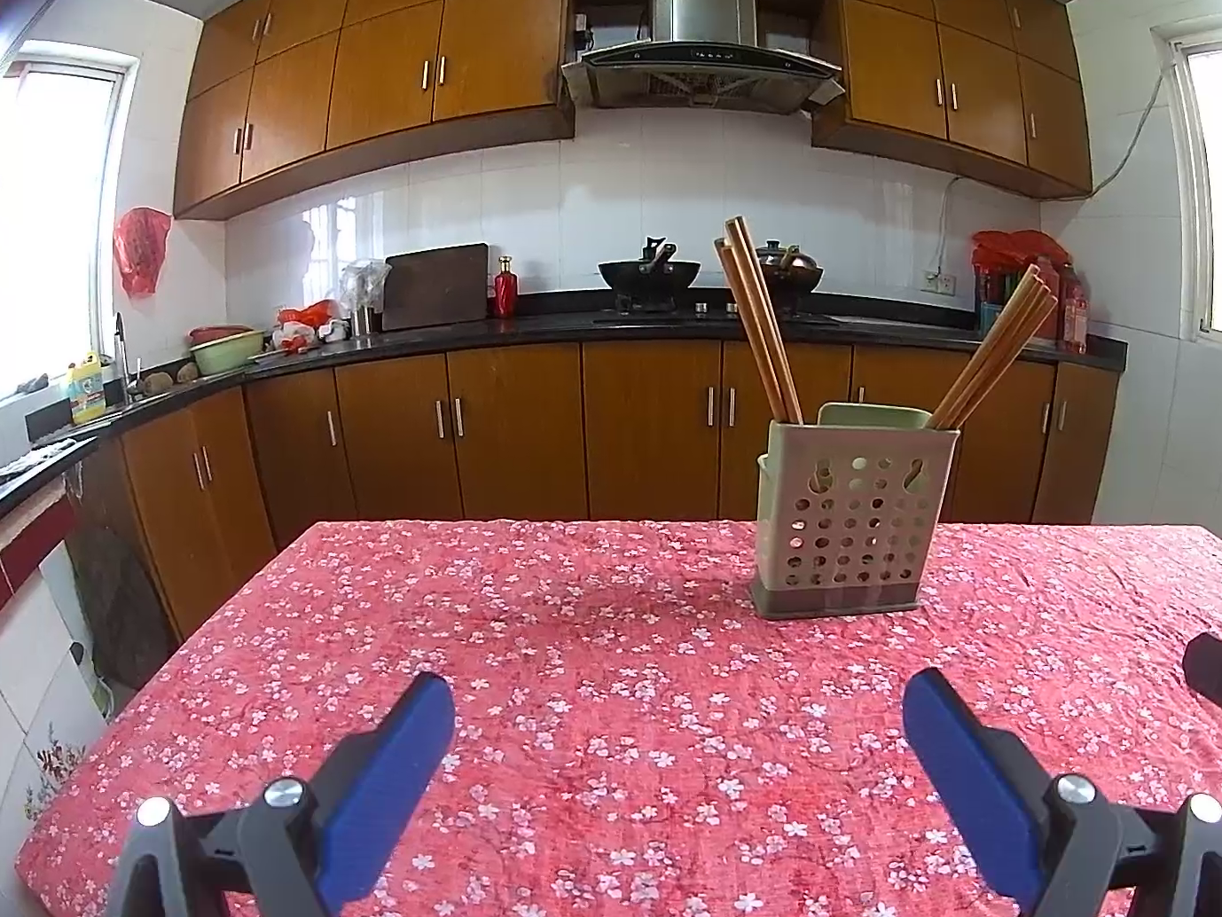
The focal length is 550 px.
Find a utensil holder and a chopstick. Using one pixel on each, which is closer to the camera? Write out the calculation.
Utensil holder: at (852, 486), depth ≈ 35.1 cm
Chopstick: at (749, 270), depth ≈ 27.9 cm
Compare the depths: 27.9 < 35.1
Answer: chopstick
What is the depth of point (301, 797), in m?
0.061
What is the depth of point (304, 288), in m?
1.711
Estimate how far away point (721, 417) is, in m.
1.508
